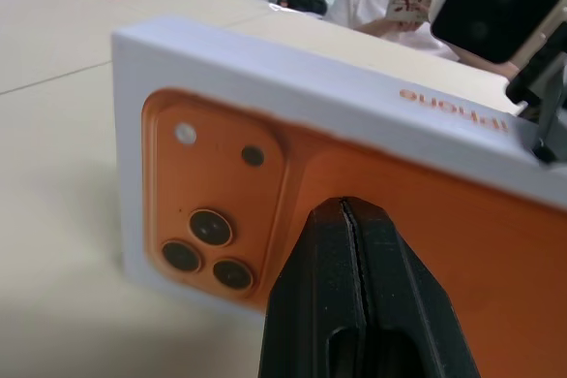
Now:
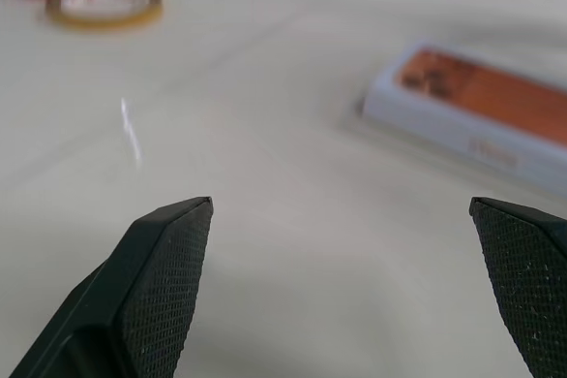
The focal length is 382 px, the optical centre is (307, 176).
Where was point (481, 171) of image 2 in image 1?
hidden
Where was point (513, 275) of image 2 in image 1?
on the gripper
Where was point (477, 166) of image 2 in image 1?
hidden
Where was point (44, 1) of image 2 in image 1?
out of view
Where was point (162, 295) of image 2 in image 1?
on the gripper
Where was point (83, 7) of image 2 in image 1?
out of view
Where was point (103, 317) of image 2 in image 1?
on the gripper
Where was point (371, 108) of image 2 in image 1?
hidden
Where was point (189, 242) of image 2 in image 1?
on the gripper
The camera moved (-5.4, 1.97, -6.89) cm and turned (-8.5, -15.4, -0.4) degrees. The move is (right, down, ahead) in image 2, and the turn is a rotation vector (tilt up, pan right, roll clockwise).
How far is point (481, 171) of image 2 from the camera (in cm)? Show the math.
Same point in image 1: hidden, so can't triangulate
Estimated depth ≈ 23.5 cm
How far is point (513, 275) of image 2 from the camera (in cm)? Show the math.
Same point in image 1: it moves with the camera, so can't triangulate
Estimated depth ≈ 8.2 cm
